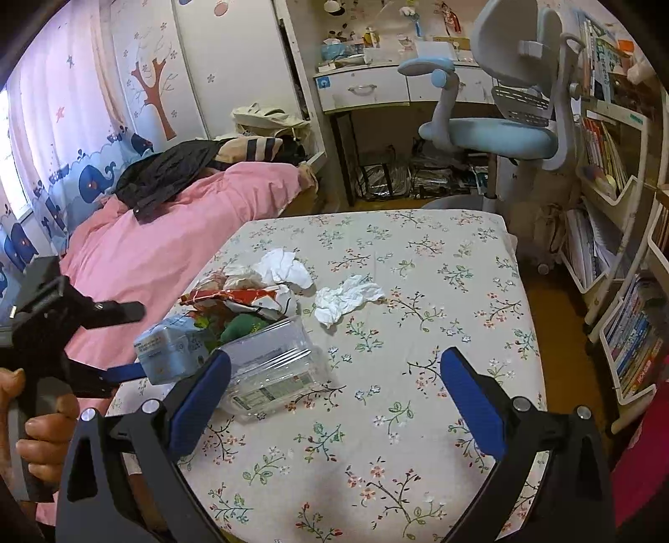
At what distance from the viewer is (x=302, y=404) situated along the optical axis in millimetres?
211

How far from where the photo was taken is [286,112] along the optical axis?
988 mm

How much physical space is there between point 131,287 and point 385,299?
0.41 meters

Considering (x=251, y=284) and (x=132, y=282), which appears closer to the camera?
(x=251, y=284)

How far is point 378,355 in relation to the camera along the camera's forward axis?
0.24m

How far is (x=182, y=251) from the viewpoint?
43.3cm

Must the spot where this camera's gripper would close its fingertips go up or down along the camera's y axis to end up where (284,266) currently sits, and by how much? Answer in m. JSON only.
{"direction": "up", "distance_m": 0.057}

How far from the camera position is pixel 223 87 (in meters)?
0.93

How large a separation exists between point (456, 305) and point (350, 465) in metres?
0.19

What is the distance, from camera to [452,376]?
0.316 ft

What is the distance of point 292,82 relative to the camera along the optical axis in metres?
0.90

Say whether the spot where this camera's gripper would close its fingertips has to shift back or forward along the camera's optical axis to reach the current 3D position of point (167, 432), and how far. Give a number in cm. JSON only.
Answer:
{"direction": "back", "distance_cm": 7.3}

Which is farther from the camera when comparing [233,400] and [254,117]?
[254,117]

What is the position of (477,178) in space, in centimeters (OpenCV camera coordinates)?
(80.3, -57.9, 120.4)

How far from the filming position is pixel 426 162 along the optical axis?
4.343 feet

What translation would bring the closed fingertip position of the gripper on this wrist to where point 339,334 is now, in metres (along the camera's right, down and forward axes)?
(0.003, 0.020, 0.138)

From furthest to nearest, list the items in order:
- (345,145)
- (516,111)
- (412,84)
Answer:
(345,145) > (412,84) > (516,111)

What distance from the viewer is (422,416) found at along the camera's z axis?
0.18 meters

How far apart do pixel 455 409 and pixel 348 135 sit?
1624 mm

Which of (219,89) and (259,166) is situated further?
(219,89)

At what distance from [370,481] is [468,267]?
265 millimetres

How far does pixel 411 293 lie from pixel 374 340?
2.98 inches

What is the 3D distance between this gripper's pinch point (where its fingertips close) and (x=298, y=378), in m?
0.09

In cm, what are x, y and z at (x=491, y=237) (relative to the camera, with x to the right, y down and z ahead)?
(23.4, -6.5, 32.8)

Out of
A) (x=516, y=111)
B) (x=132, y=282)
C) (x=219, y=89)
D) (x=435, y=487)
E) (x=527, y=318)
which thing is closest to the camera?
(x=435, y=487)

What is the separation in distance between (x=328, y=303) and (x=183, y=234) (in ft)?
1.20

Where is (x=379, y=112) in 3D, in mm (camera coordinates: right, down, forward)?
(282, -1073, 1362)
